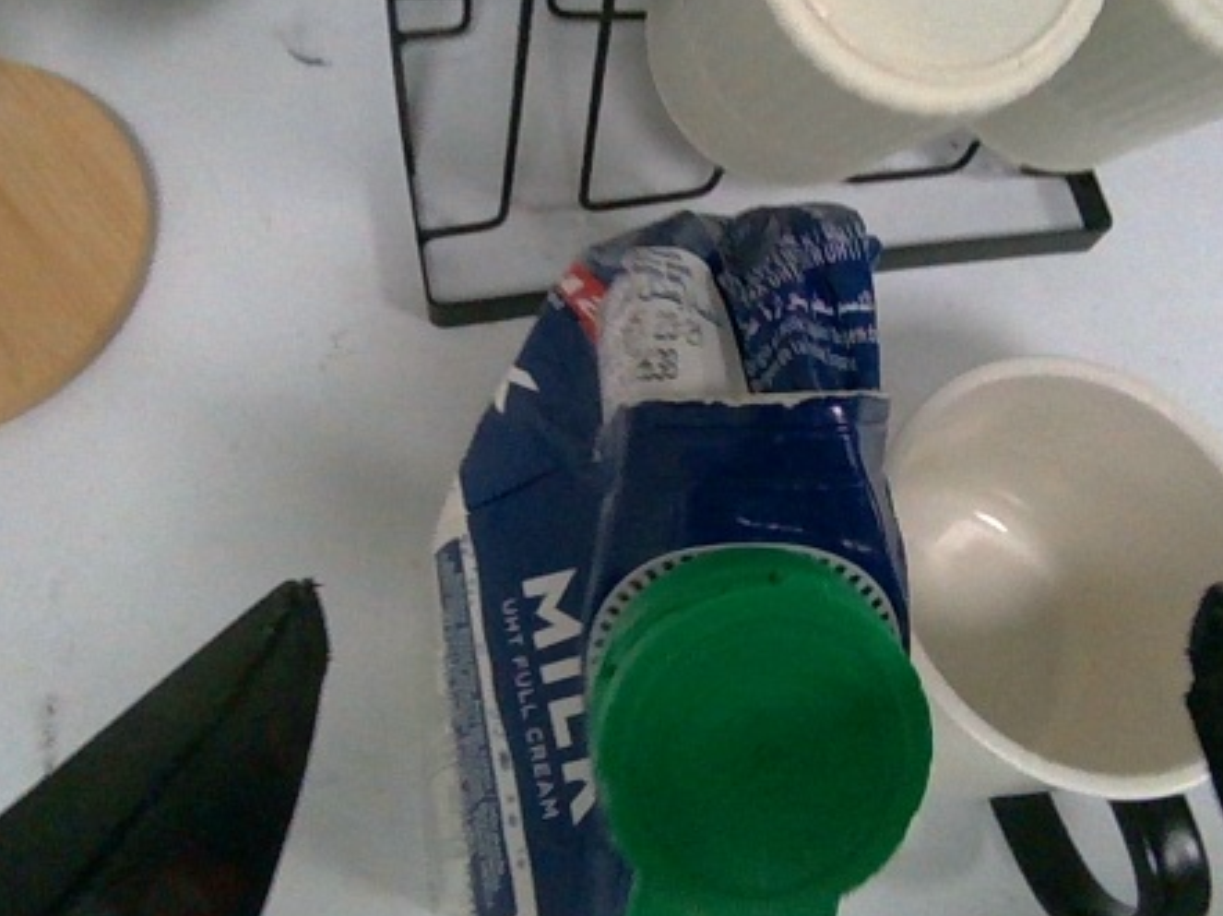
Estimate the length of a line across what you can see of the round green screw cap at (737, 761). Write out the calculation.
True size ≈ 2.9 cm
Opposite edges: (593, 761), (928, 761)
Size in the image = 928 − 593 = 335 px
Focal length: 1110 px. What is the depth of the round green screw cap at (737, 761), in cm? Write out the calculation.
Distance from the camera = focal length × true size ÷ size in the image = 1110 × 2.9 ÷ 335 = 9.6 cm
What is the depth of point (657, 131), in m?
0.356
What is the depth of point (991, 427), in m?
0.269
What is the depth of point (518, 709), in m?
0.181
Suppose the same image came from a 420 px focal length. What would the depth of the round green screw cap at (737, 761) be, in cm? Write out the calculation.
Distance from the camera = focal length × true size ÷ size in the image = 420 × 2.9 ÷ 335 = 3.6 cm
